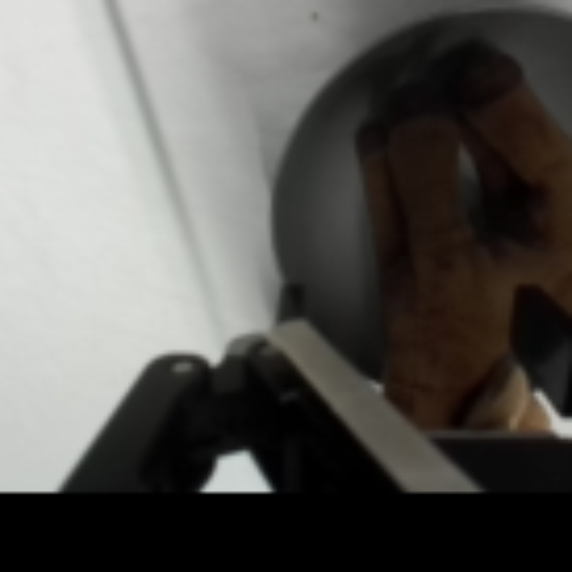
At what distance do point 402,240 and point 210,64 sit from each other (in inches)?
5.37

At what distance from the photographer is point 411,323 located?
0.660 ft

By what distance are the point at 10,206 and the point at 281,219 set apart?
6.42 inches

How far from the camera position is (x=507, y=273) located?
0.644ft

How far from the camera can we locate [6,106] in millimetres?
273

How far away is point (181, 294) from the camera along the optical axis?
307mm

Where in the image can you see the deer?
(469,231)

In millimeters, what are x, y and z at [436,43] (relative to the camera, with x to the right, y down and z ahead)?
(67, -109, 214)

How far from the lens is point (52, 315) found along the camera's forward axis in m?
0.325

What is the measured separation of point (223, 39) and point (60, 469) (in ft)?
1.023

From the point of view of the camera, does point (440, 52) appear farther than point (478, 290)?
Yes

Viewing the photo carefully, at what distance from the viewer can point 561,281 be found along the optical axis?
0.198m

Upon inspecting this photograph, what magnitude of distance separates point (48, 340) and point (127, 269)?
0.077 meters

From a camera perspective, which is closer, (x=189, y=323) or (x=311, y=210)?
(x=311, y=210)

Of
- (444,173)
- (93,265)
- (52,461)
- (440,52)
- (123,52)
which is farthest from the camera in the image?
(52,461)

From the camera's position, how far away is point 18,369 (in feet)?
1.134

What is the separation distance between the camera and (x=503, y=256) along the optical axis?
0.199 meters

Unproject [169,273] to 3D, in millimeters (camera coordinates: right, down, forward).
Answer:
(-69, -8, 302)
